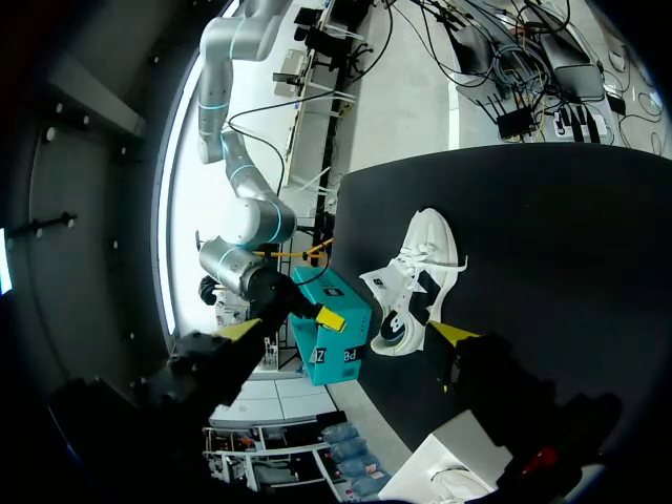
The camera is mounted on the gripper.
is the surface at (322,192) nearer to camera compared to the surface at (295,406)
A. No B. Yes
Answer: A
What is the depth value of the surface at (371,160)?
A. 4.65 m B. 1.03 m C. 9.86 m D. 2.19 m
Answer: D
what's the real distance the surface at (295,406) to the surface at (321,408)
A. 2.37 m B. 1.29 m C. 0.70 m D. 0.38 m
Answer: D
